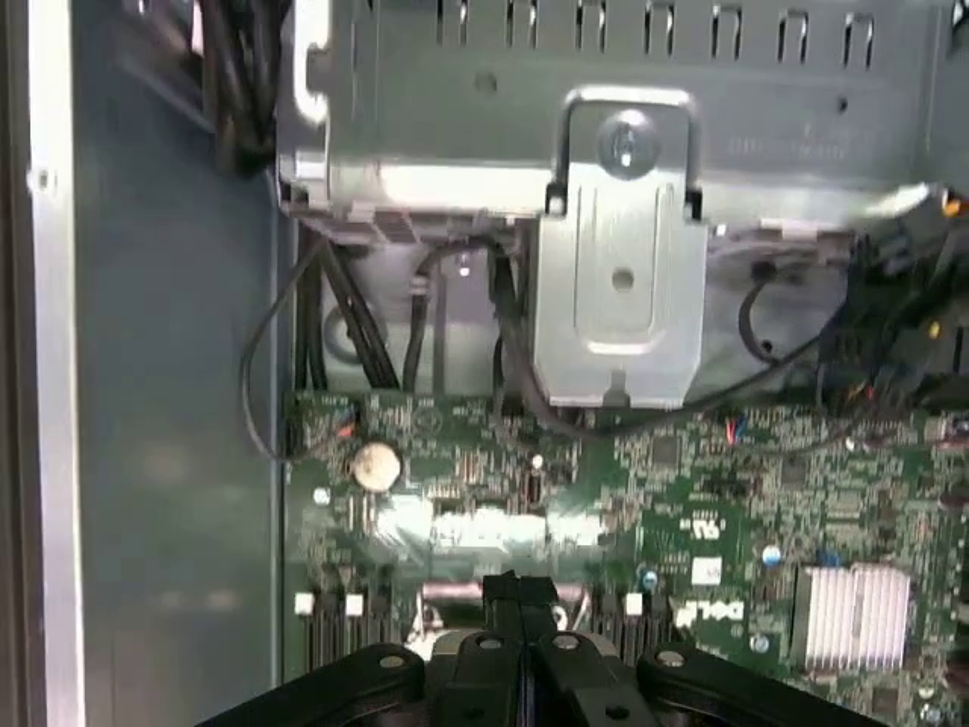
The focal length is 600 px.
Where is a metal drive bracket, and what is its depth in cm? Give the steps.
Position in the image: (621, 261)
Opposite edges: (614, 405), (625, 86)
Size in pixels = √((625 − 614)² + (405 − 86)²) = 319 px
Actual size ≈ 9.1 cm
Depth = focal length × actual size ÷ size in pixels = 600 × 9.1 ÷ 319 = 17.1 cm
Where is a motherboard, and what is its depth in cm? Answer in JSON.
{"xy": [809, 568], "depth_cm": 26.5}
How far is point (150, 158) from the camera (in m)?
0.15
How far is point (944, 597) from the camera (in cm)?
27.4
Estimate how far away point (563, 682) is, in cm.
9.4
